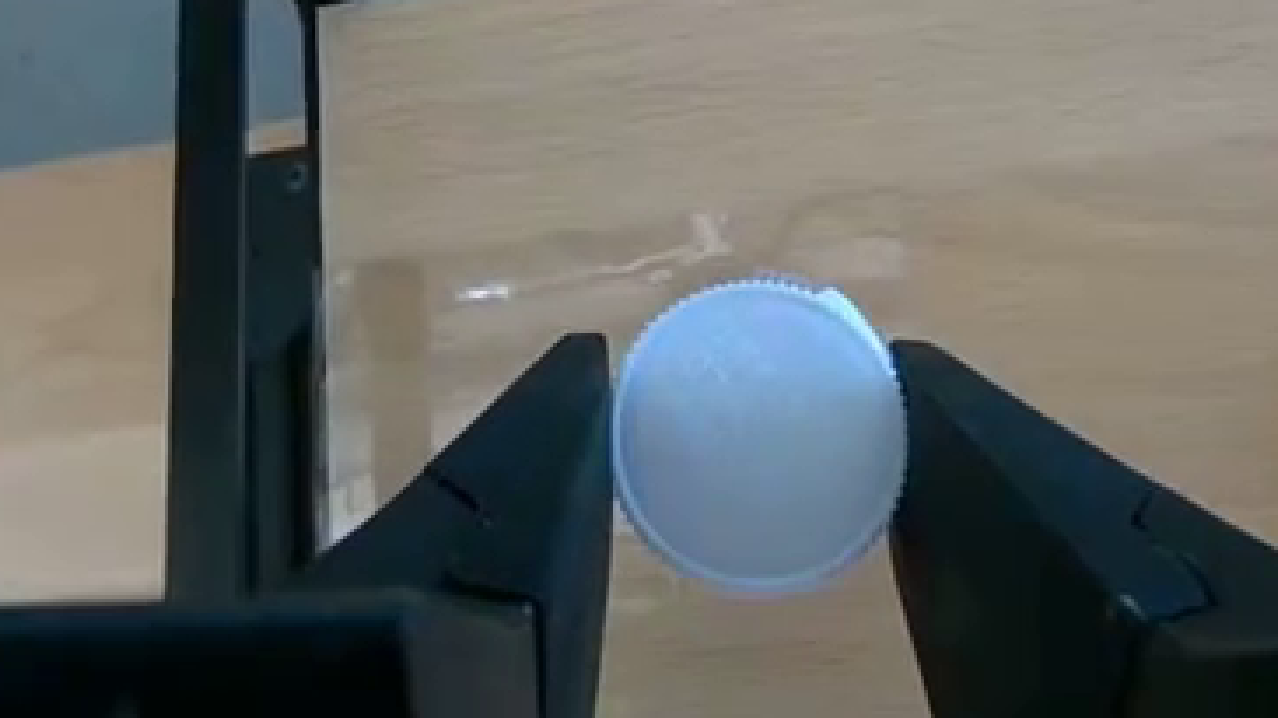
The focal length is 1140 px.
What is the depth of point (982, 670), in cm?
8.3
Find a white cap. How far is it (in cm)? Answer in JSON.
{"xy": [761, 397], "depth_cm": 9.7}
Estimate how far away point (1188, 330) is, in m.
0.164
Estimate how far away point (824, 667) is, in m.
0.161
